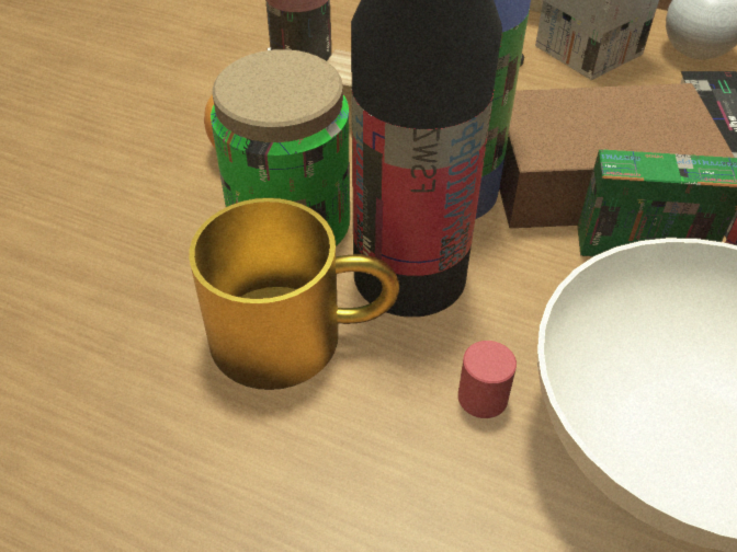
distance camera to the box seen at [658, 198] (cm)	51.4
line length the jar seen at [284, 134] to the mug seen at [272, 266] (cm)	9.2
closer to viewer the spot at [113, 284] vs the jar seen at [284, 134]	jar seen at [284, 134]
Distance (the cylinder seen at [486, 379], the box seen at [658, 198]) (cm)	17.2
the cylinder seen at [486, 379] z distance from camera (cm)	44.5
